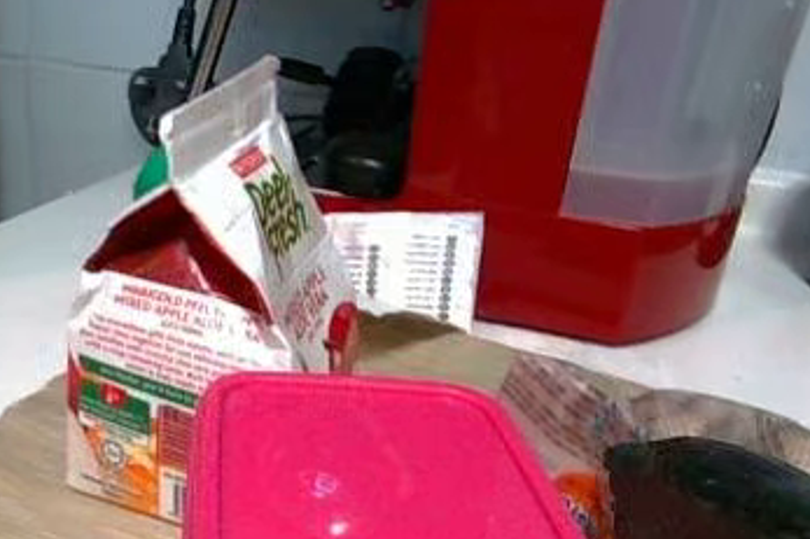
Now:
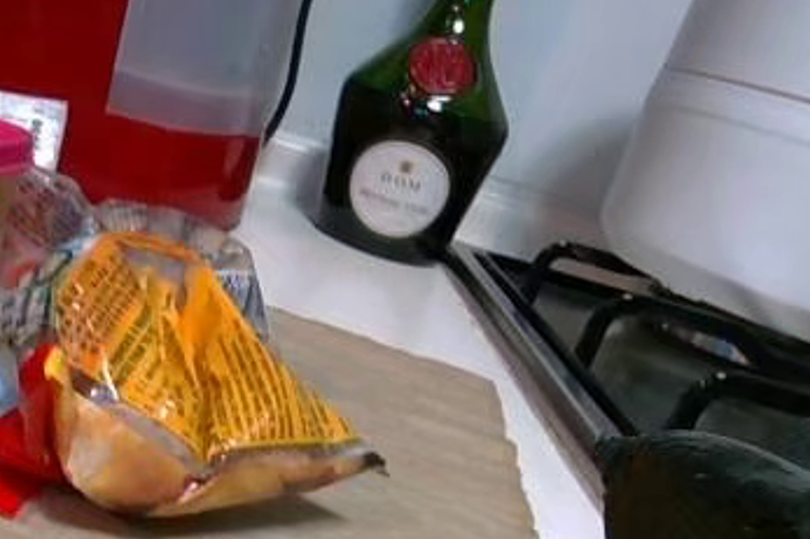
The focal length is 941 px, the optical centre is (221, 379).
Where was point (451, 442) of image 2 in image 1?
out of view
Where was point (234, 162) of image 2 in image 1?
[713, 242]
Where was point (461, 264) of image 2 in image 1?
out of view
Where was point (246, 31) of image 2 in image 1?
[728, 99]
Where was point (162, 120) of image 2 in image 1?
[627, 217]
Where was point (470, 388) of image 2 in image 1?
out of view
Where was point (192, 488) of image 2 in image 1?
out of view
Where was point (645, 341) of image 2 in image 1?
out of view
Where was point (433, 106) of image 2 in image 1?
out of view
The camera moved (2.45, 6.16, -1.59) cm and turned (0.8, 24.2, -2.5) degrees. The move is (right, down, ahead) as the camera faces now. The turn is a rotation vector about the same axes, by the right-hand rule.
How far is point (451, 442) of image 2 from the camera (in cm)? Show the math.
Same point in image 1: out of view, so can't triangulate
Depth by eye ≈ 30.9 cm
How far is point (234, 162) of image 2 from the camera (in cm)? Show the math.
Same point in image 1: (713, 242)
Lens distortion: small
With the camera's turn undone = (713, 242) rotated by (-0.8, -24.2, 2.5) degrees = (281, 281)
Shift in y = 281 - 162 = 119 px
Pixels from centre = 281 - 379 = -98 px
Depth = (focal length · move down - pixels from centre · move ahead) / shift = (941 · 6.16 - (-98) · (-1.59)) / 119 = (5796.56 - 155.82) / 119 = 5640.74 / 119 = 47.4 cm
